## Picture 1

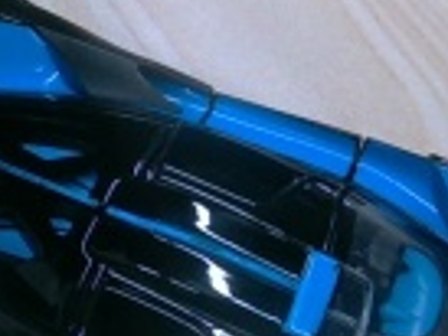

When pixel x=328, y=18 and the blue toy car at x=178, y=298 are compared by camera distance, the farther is pixel x=328, y=18.
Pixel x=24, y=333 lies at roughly 9.0 cm from the camera.
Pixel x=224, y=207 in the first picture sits 9.5 cm from the camera.
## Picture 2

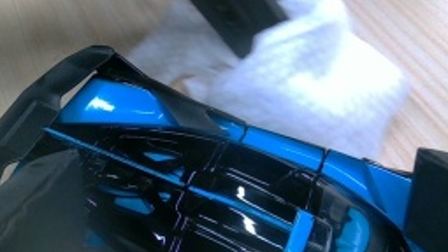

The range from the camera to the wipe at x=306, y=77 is 13.2 cm.
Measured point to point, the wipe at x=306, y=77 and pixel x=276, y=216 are 6.0 cm apart.
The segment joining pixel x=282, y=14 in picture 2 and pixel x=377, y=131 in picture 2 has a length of 5.3 cm.
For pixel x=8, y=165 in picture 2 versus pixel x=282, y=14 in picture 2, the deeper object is pixel x=282, y=14 in picture 2.
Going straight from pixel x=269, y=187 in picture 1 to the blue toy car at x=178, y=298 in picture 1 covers 2.0 cm.
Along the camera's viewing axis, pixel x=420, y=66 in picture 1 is 14.9 cm out.
